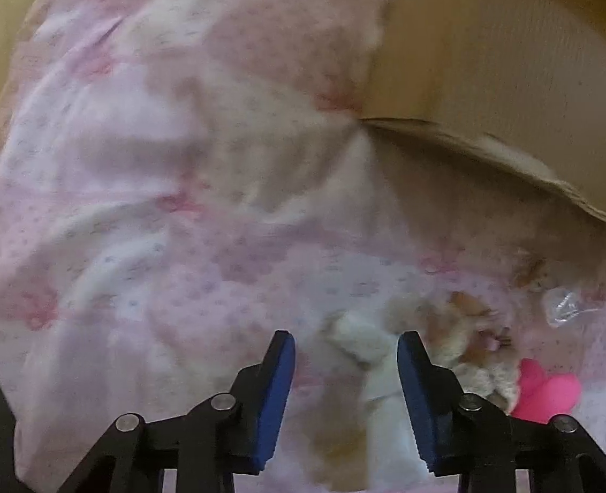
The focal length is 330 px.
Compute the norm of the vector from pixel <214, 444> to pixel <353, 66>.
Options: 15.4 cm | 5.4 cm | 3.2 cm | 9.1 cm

15.4 cm

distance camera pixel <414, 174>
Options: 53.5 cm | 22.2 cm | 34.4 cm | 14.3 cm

14.3 cm

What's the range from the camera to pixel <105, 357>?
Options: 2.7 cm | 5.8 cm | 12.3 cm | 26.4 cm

12.3 cm

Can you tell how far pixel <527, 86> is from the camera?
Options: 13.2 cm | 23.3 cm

13.2 cm

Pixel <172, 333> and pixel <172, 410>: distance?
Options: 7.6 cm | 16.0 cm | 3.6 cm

3.6 cm

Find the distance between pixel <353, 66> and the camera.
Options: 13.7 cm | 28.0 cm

13.7 cm

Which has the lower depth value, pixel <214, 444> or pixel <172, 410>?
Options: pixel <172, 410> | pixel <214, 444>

pixel <214, 444>

